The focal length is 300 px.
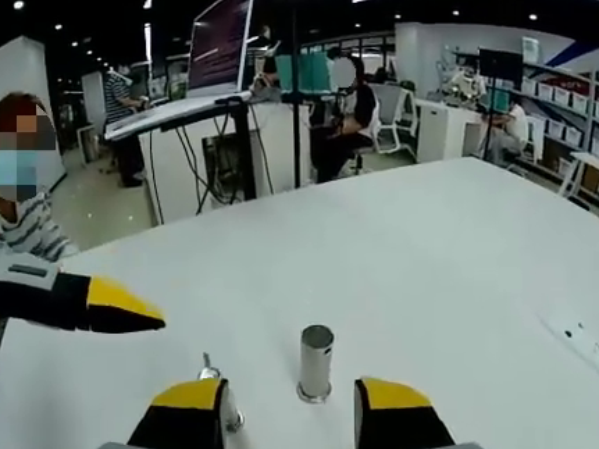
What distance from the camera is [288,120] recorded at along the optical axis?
1890mm

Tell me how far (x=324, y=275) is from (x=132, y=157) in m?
3.34

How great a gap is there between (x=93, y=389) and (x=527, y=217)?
70.9cm

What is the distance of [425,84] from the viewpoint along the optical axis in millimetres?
4734

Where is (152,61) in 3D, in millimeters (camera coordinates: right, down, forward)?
(-2379, -2815, 3951)

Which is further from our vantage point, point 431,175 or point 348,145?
point 348,145

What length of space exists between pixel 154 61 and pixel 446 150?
4.57m

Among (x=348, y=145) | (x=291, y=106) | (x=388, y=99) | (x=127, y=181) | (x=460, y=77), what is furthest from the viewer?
(x=460, y=77)

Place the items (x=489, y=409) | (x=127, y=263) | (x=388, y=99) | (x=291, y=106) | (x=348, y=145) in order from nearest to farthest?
(x=489, y=409) → (x=127, y=263) → (x=291, y=106) → (x=348, y=145) → (x=388, y=99)

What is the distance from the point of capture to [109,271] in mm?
321

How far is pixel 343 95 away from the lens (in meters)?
1.94

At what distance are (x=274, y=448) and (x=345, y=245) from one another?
0.26 m

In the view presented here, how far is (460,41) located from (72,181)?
22.117 feet

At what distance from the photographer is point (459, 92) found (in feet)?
11.61

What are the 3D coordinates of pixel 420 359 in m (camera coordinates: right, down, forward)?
(0.104, 0.110, 0.213)

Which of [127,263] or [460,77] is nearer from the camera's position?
[127,263]

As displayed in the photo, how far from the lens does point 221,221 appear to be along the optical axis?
17.01 inches

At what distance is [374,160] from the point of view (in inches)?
111.29

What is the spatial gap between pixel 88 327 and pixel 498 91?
3.96 metres

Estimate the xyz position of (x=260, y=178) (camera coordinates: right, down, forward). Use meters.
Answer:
(-0.268, -0.323, 2.034)

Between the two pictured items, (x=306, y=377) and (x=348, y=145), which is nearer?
(x=306, y=377)

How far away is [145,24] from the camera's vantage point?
3.60 m

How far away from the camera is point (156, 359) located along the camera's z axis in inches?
8.31
